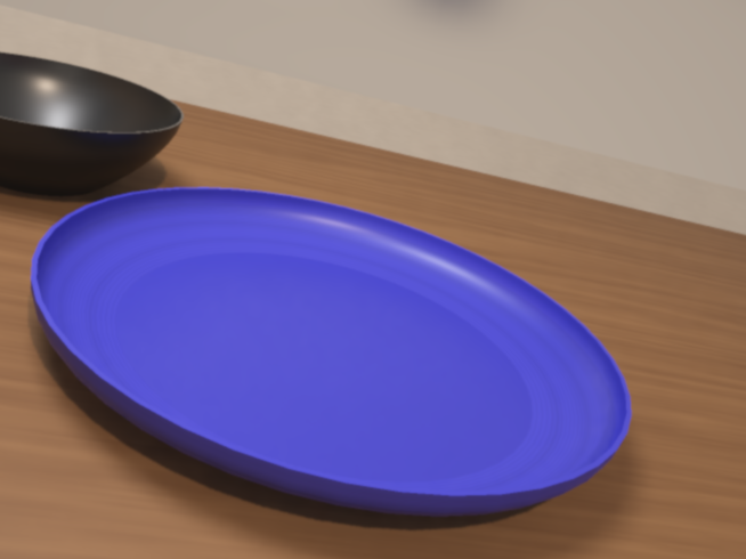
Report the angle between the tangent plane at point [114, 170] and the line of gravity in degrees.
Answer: 41°
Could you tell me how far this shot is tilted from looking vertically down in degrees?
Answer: 68°
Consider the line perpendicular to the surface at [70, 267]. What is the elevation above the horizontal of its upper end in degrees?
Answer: 58°
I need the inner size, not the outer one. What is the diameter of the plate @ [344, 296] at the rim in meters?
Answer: 0.215 metres
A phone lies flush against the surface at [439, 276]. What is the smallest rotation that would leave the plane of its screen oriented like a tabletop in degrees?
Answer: 26°
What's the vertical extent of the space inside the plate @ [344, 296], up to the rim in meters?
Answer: 0.020 metres
